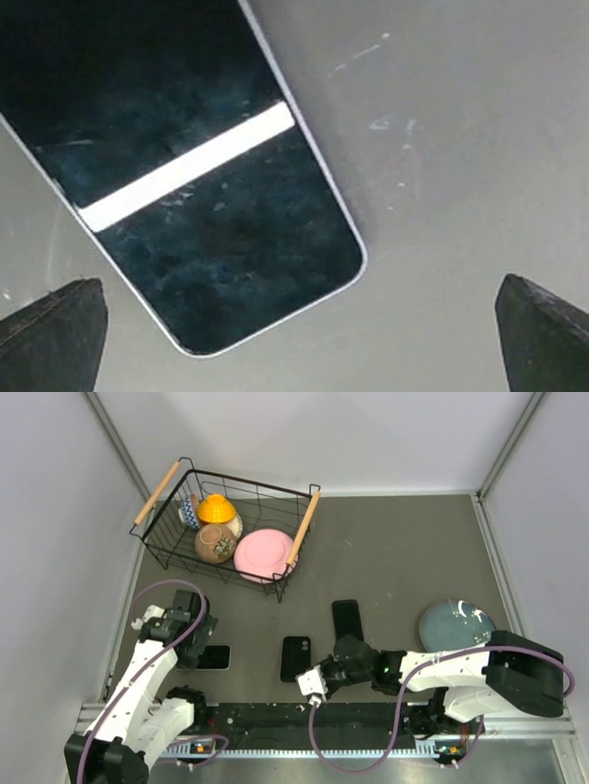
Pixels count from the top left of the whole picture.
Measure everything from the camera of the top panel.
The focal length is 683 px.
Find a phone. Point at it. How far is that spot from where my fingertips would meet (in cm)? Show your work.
Where the fingertips would meet: pixel (297, 291), depth: about 14.9 cm
Phone: pixel (136, 98), depth: about 18.3 cm
Ahead = object depth - fingertip depth = 18.3 - 14.9 = 3.4 cm
Right of the fingertips: about -4.3 cm
Down from the fingertips: about -4.7 cm
Straight-line distance = sqrt(ahead^2 + right^2 + down^2) = sqrt(3.4^2 + (-4.3)^2 + (-4.7)^2) = 7.2 cm
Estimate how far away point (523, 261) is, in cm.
25.3
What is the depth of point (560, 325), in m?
0.11
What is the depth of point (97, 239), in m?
0.20
